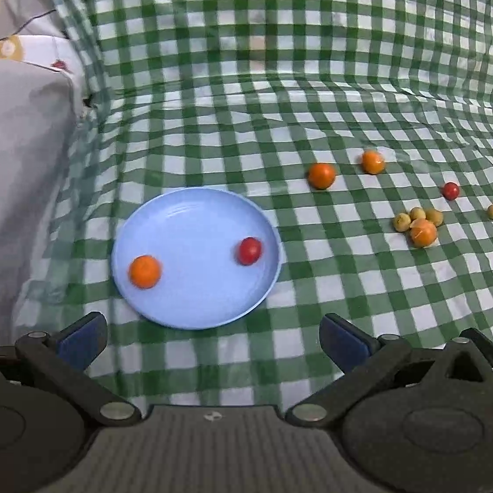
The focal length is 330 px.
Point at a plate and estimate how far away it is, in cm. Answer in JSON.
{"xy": [180, 317], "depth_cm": 34.3}
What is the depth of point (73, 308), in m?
0.350
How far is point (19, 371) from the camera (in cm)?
7.9
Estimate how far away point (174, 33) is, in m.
0.552
